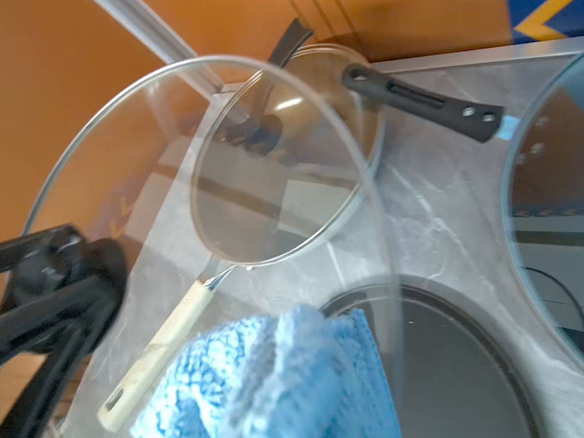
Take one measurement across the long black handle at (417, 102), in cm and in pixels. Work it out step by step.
Physical size ≈ 16.3 cm
Edges: (341, 80), (499, 127)
Apparent size = √((499 − 341)² + (127 − 80)²) = 165 px
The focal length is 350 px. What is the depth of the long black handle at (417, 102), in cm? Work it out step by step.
Distance = focal length × physical size / apparent size = 350 × 16.3 / 165 = 34.6 cm
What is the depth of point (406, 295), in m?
0.379
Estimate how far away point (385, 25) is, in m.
0.510
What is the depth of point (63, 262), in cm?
12.9
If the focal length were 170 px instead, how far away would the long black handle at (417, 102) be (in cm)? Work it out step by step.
Distance = focal length × physical size / apparent size = 170 × 16.3 / 165 = 16.8 cm
